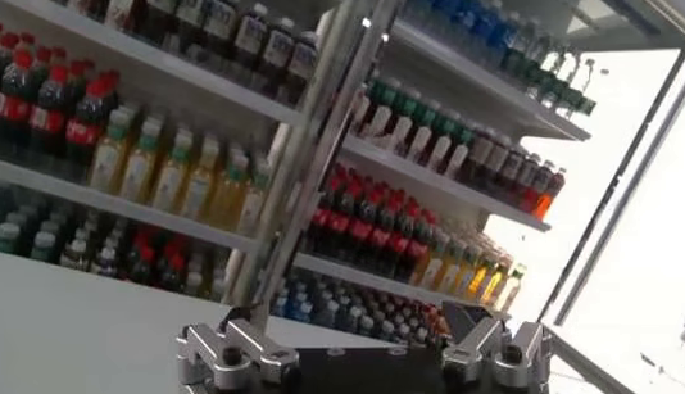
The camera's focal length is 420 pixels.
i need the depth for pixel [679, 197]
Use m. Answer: 2.508
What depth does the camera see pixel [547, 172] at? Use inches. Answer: 57.2
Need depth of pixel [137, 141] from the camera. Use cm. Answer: 101.8
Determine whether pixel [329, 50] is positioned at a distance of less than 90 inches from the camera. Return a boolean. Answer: True
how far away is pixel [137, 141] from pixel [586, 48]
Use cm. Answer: 164.2
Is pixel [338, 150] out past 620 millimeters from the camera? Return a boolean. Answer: True
